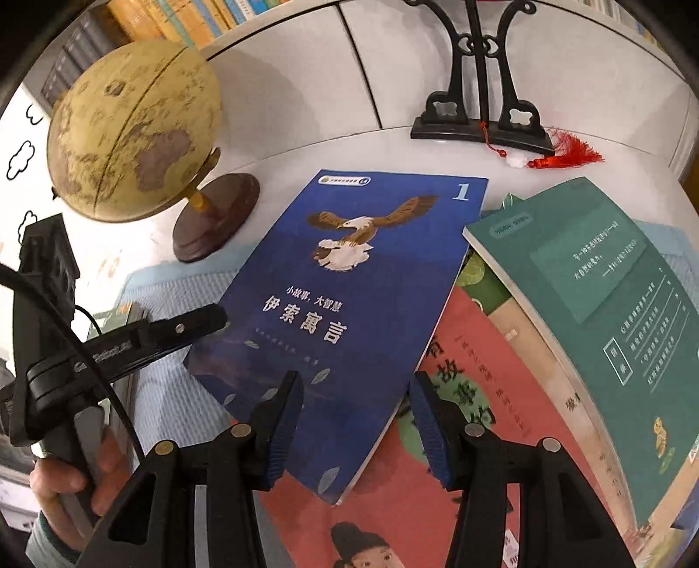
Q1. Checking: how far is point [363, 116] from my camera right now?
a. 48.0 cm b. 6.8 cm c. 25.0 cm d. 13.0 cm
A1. c. 25.0 cm

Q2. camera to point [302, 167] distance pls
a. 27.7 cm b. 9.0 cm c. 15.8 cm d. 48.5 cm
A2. a. 27.7 cm

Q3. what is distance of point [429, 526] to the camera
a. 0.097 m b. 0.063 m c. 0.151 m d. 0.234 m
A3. a. 0.097 m

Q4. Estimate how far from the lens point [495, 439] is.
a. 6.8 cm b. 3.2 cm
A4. a. 6.8 cm

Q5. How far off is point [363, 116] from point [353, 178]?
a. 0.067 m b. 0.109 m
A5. b. 0.109 m

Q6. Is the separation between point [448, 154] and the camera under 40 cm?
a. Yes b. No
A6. a. Yes

